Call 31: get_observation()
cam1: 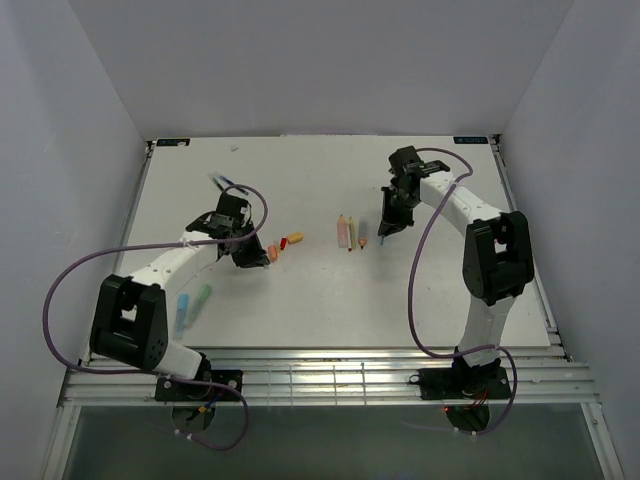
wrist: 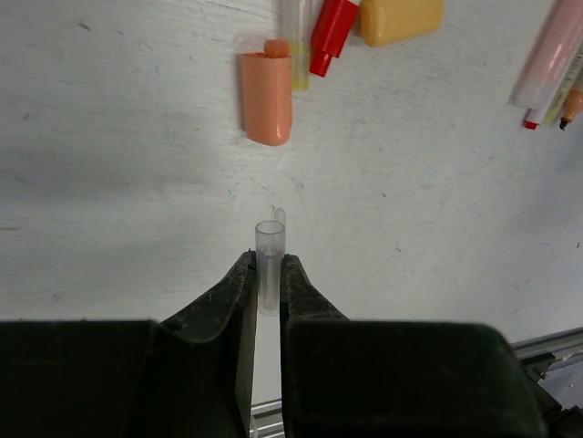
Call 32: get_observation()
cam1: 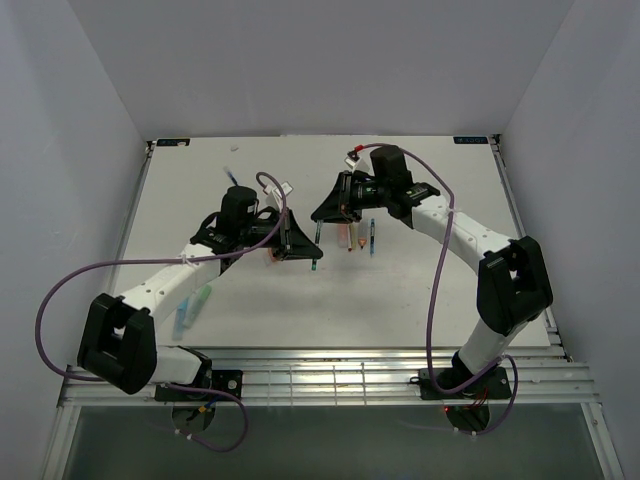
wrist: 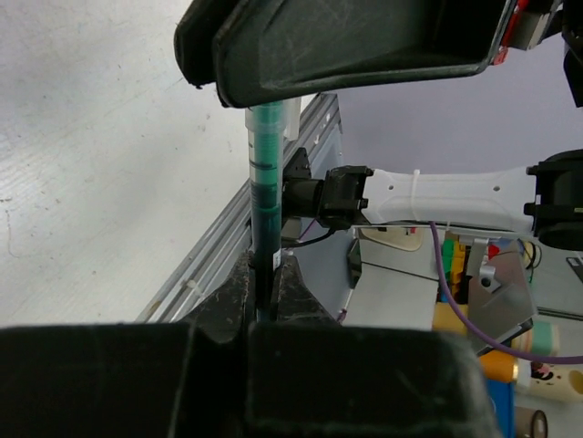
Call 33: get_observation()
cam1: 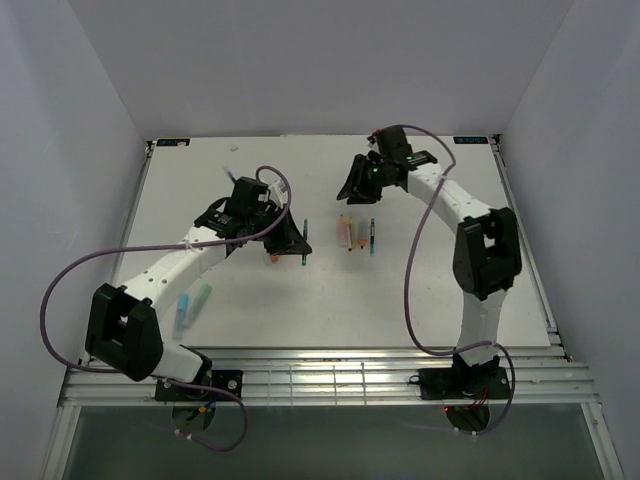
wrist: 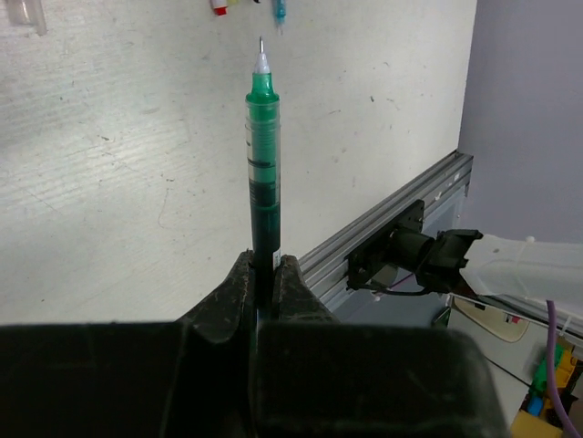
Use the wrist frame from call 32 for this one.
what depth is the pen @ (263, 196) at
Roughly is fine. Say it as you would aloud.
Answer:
One hundred eleven millimetres.
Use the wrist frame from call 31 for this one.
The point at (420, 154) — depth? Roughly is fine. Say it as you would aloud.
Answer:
Two hundred thirty-seven millimetres.
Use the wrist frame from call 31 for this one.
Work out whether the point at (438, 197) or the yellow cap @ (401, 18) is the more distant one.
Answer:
The point at (438, 197).
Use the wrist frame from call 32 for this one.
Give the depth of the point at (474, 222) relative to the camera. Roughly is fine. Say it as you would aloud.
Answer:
Four hundred seventeen millimetres.
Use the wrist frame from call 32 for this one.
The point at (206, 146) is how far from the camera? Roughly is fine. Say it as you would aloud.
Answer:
Four hundred four millimetres.
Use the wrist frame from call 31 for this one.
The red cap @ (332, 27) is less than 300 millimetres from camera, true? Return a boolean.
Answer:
True
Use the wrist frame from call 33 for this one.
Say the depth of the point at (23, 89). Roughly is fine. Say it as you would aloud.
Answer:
Two hundred one millimetres.
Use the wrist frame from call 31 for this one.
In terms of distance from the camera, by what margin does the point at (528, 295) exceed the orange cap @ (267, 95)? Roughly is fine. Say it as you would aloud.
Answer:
Two hundred fifty-nine millimetres.
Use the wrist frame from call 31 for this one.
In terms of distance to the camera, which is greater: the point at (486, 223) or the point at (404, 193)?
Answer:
The point at (486, 223).
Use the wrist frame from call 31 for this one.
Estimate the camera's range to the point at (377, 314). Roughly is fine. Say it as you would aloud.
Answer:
Three hundred eleven millimetres.
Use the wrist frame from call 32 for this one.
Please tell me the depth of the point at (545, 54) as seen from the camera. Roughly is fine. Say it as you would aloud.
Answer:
Five hundred fifty-six millimetres.
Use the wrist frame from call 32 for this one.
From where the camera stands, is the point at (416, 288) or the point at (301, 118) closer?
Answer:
The point at (301, 118).
